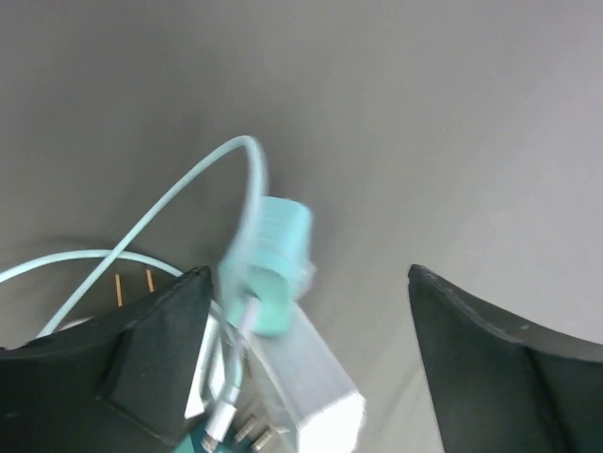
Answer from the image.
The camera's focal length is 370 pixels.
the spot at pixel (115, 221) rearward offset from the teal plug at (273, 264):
0.028 meters
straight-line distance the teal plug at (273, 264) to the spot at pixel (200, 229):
0.059 meters
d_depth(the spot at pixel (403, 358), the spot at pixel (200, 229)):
0.083 meters
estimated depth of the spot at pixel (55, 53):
0.131 meters
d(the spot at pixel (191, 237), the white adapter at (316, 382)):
0.083 meters
